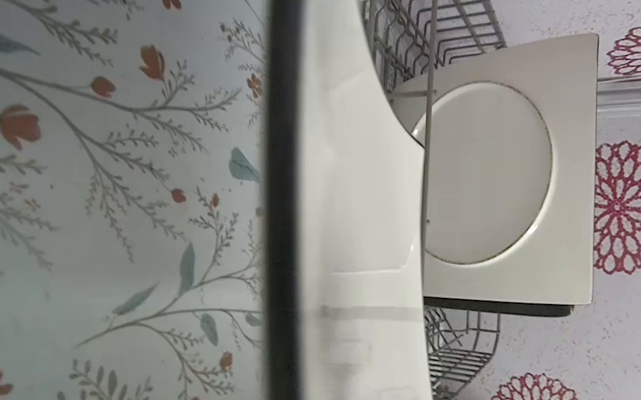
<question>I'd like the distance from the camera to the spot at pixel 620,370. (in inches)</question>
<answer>About 24.7 inches</answer>
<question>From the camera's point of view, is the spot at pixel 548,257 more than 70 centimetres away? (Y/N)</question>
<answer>N</answer>
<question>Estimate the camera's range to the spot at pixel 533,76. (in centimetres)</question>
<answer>About 37.2 centimetres</answer>
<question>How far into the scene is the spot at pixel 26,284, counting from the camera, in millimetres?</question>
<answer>About 197 millimetres</answer>
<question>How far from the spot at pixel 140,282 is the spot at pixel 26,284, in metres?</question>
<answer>About 0.049 metres</answer>
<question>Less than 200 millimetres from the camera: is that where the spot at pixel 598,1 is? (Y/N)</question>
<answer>N</answer>
